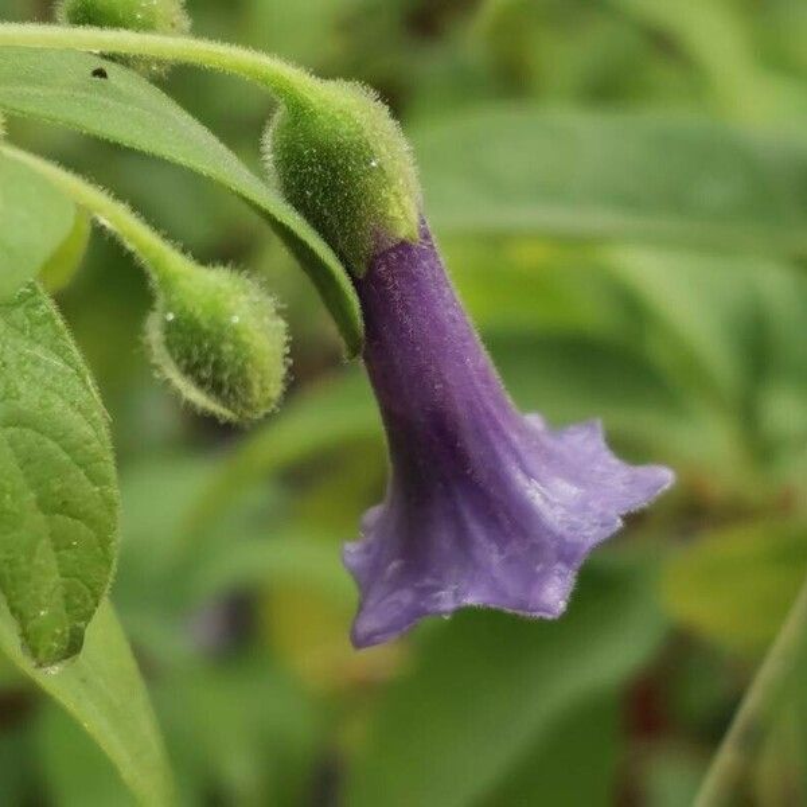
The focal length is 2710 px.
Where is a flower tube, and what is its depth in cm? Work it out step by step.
Location: (440, 401)
Endpoints: (323, 86), (529, 615)
Span in pixels = √((529 - 323)² + (615 - 86)²) = 568 px
Actual span ≈ 4.0 cm
Depth = focal length × actual span / span in pixels = 2710 × 4.0 / 568 = 19.1 cm
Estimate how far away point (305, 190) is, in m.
0.180
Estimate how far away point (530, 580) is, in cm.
18.8
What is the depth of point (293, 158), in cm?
18.1
